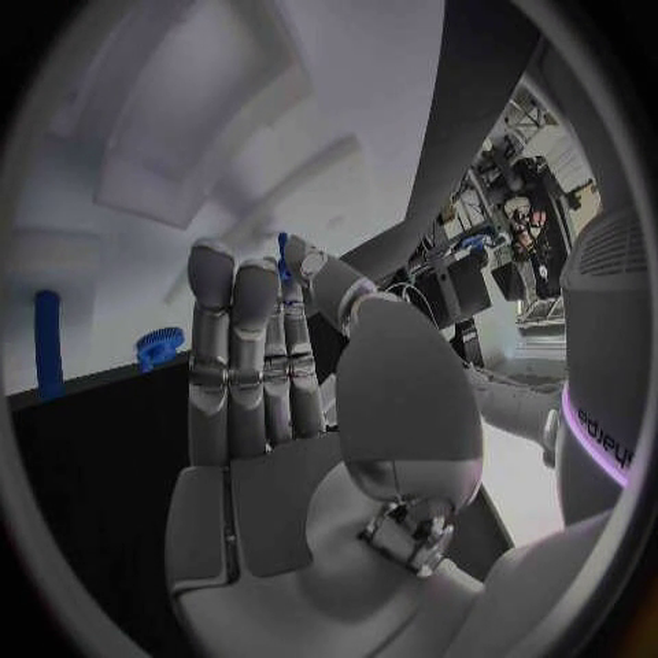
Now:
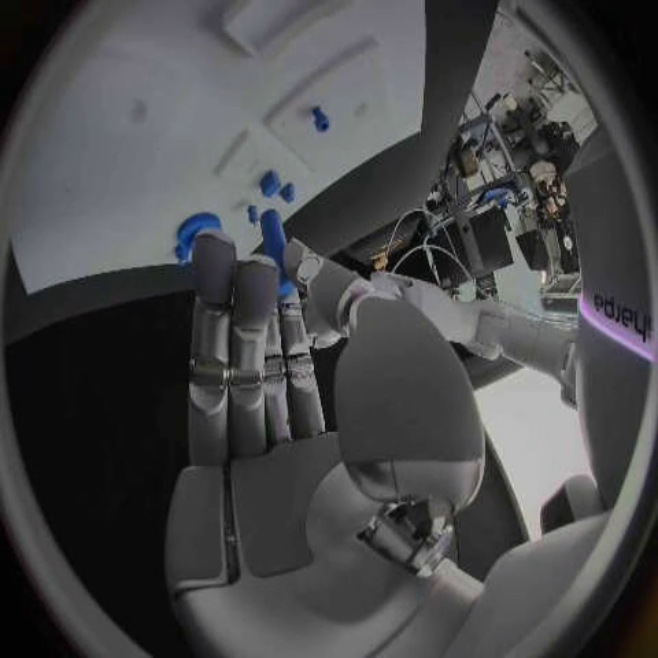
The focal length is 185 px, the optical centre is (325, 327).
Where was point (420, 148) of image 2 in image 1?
[402, 231]
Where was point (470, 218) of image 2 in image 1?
[448, 266]
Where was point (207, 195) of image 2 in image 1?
[163, 318]
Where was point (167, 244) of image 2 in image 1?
[130, 353]
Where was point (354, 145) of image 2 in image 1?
[329, 247]
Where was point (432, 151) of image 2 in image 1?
[415, 229]
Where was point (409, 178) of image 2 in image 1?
[389, 254]
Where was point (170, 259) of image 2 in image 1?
[136, 360]
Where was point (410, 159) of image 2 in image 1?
[391, 241]
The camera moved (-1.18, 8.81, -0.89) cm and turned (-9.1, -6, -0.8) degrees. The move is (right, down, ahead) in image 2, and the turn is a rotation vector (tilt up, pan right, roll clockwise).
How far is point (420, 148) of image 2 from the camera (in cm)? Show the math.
In image 1: (402, 231)
Lens distortion: too large to triangulate
Estimated depth ~ 24.1 cm
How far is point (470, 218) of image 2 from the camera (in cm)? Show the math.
In image 1: (448, 266)
Lens distortion: too large to triangulate
Estimated depth ~ 83.8 cm
